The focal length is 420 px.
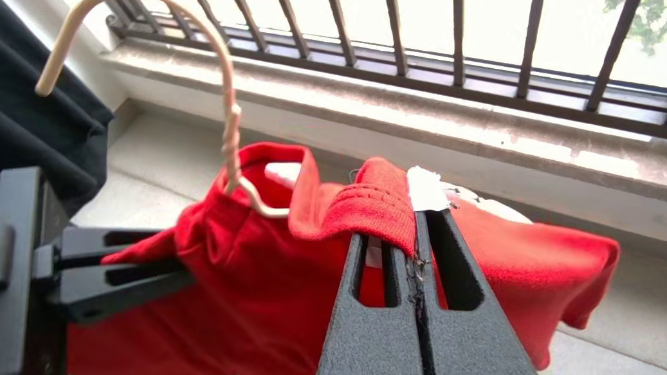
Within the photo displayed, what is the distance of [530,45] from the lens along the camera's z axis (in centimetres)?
69.3

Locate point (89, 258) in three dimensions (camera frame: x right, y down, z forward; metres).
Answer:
(-0.116, 0.034, 0.207)

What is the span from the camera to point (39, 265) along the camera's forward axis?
19.5cm

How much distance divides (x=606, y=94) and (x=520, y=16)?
224mm

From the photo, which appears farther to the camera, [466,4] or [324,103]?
[324,103]

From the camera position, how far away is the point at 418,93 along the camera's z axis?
951 millimetres

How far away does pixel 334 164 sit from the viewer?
48.52 inches

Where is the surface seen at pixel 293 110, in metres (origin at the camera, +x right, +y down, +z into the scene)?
(-0.098, -0.194, 1.075)

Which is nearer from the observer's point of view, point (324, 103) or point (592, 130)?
point (592, 130)

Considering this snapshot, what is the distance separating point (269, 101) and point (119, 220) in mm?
669

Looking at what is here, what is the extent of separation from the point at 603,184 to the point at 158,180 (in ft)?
4.17

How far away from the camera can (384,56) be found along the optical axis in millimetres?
953

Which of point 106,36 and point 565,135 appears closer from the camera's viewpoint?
point 565,135

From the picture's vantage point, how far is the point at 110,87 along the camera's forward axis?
4.876ft

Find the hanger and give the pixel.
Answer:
(231, 119)

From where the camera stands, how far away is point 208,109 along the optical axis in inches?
53.00

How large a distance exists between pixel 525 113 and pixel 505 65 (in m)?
0.11

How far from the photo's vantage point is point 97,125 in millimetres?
725
